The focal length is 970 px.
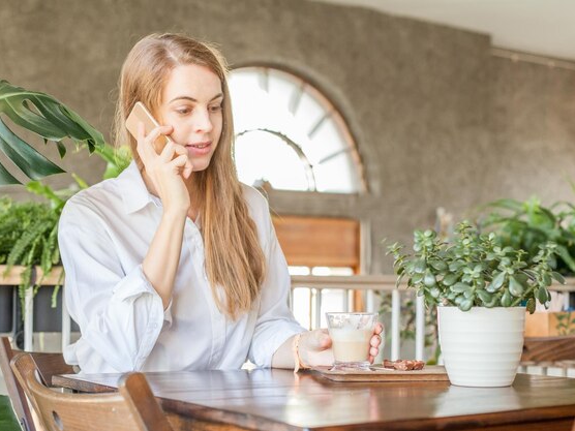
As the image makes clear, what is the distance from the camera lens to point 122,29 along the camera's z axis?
26.6 feet

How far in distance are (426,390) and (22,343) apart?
1859 millimetres

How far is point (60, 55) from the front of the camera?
7770 millimetres

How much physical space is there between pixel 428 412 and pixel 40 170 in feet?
3.39

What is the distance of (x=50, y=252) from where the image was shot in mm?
2963

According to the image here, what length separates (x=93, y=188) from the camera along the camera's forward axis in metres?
2.06

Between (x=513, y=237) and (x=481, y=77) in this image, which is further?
(x=481, y=77)

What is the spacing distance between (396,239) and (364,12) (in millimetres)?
2299

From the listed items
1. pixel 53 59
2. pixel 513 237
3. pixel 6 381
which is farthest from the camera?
pixel 53 59

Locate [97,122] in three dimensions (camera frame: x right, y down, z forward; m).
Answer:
(-1.56, -0.76, 7.96)

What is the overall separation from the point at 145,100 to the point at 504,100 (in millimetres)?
9611

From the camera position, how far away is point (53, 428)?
4.44 ft

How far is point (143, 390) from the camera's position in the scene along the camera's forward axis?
3.53ft

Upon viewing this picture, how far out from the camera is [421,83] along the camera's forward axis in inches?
397

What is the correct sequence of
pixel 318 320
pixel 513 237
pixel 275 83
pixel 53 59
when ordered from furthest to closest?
1. pixel 275 83
2. pixel 53 59
3. pixel 513 237
4. pixel 318 320

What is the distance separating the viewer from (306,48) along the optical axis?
30.3 feet

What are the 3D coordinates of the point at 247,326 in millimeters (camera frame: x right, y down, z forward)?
(-86, 240, 2105)

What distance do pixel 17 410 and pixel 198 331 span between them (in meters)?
0.41

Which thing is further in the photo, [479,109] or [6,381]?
[479,109]

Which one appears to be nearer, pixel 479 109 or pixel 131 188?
pixel 131 188

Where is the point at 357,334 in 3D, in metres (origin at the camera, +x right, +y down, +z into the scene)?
(0.12, 0.21, 1.70)

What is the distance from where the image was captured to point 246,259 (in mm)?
2105

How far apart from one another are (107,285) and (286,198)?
23.7 feet
